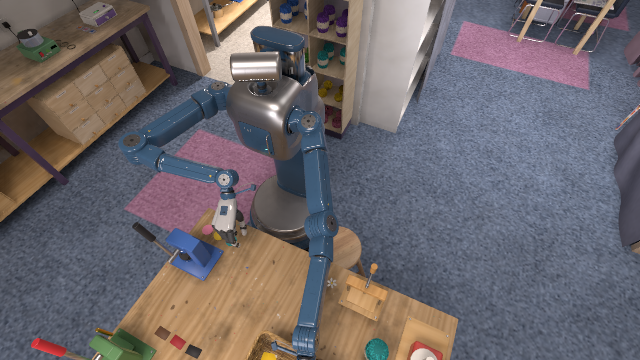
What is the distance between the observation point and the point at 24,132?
2.904 meters

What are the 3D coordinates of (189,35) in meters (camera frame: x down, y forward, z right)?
(-1.460, 3.288, -1.318)

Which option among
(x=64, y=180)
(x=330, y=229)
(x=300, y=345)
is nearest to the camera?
(x=300, y=345)

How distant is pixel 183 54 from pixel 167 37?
216 millimetres

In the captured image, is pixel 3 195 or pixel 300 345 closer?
pixel 300 345

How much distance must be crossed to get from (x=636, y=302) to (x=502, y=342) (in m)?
1.027

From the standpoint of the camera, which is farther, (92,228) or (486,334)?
(92,228)

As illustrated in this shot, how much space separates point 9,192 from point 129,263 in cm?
120.1

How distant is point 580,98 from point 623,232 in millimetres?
1634

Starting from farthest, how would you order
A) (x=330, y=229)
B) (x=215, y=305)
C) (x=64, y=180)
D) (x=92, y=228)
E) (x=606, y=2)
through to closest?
(x=606, y=2)
(x=64, y=180)
(x=92, y=228)
(x=215, y=305)
(x=330, y=229)

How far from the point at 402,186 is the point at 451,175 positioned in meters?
0.462

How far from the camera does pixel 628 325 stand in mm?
2150

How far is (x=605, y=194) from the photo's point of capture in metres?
2.741

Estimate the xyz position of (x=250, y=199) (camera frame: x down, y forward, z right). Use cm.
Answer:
(16.4, 273.7, -58.4)

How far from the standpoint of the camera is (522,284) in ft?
7.579

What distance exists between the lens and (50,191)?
279.8cm

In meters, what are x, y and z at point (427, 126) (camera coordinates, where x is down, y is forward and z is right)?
(-0.528, 3.213, 1.061)

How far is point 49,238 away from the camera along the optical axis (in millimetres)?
2542

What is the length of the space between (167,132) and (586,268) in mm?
2911

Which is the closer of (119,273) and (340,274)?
(340,274)

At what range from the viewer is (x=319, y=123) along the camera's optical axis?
145.7 cm

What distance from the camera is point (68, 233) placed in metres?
2.566

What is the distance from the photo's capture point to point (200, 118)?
5.159 feet
